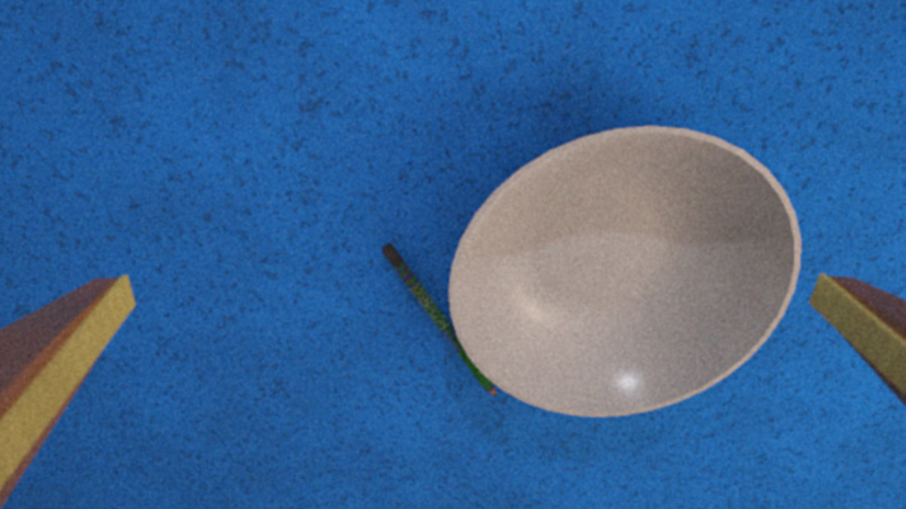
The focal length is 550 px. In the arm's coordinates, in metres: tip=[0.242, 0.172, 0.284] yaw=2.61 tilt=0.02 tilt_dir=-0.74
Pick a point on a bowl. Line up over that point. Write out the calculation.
Bowl: at (624, 271)
Going straight down, the gripper lands at: (441, 43)
Error right in the image ≈ 0.110 m
Error up in the image ≈ -0.130 m
Image right, in the arm's axes = (cos(yaw), sin(yaw)) = (cos(2.61), sin(2.61)) = (-0.862, 0.507)
Image up, in the arm's axes = (-sin(yaw), cos(yaw)) = (-0.507, -0.862)
Move = error right × image right + error up × image up = 0.110 × (-0.862, 0.507) + (-0.130) × (-0.507, -0.862) = (-0.029, 0.168) m
Target = tip + move = (0.242, 0.172) + (-0.029, 0.168) = (0.213, 0.340) m
Distance to move = √((-0.029)² + 0.168²) = 0.170 m
Lined up before moving (within 0.02 m)? 0.170 ≥ 0.02, so no
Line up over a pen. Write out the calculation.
Pen: at (434, 313)
Going straight down, the gripper lands at: (441, 43)
Error right in the image ≈ -0.002 m
Error up in the image ≈ -0.159 m
Image right, in the arm's axes = (cos(yaw), sin(yaw)) = (cos(2.61), sin(2.61)) = (-0.862, 0.507)
Image up, in the arm's axes = (-sin(yaw), cos(yaw)) = (-0.507, -0.862)
Move = error right × image right + error up × image up = -0.002 × (-0.862, 0.507) + (-0.159) × (-0.507, -0.862) = (0.082, 0.136) m
Target = tip + move = (0.242, 0.172) + (0.082, 0.136) = (0.324, 0.308) m
Distance to move = √(0.082² + 0.136²) = 0.159 m
Lined up before moving (within 0.02 m)? 0.159 ≥ 0.02, so no
